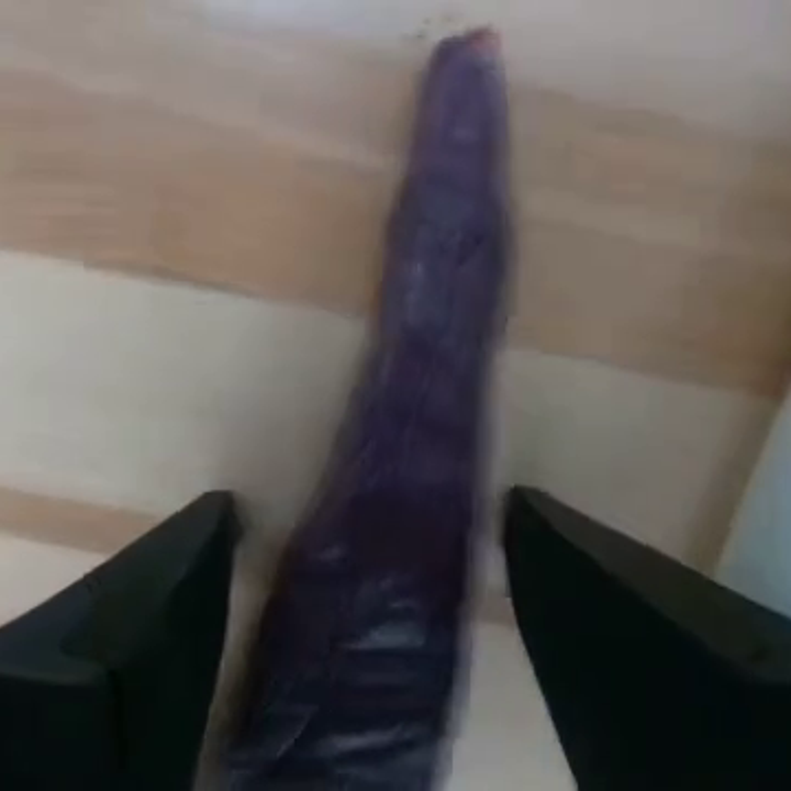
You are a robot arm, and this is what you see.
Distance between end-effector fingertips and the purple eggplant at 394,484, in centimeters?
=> 1.8 cm.
